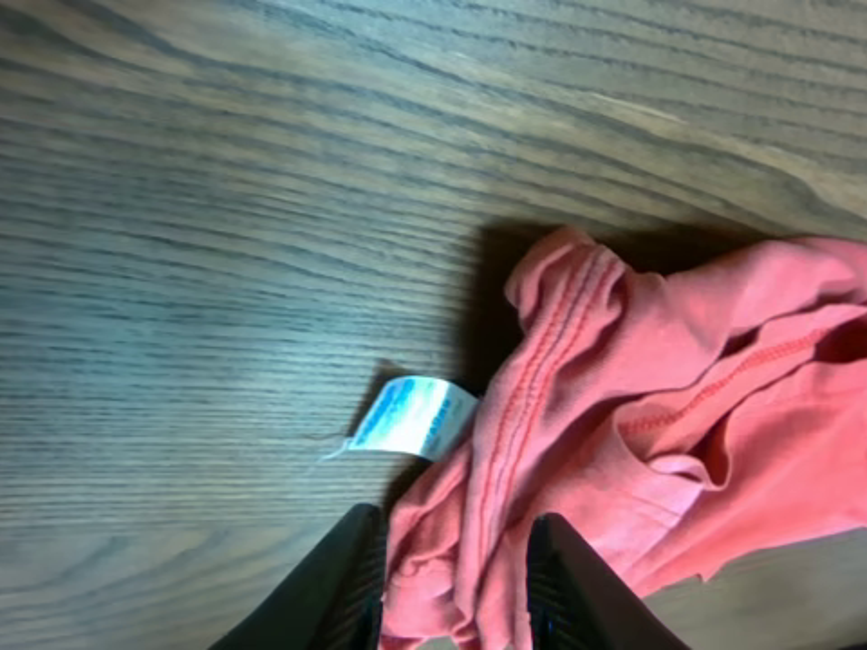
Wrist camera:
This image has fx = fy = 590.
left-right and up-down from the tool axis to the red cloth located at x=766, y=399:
Right 11.0cm, down 4.3cm
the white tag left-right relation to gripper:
Left
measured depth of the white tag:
19.5cm
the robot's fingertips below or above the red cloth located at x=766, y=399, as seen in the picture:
Below
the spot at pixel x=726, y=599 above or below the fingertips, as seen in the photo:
Below
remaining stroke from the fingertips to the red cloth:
10.6cm
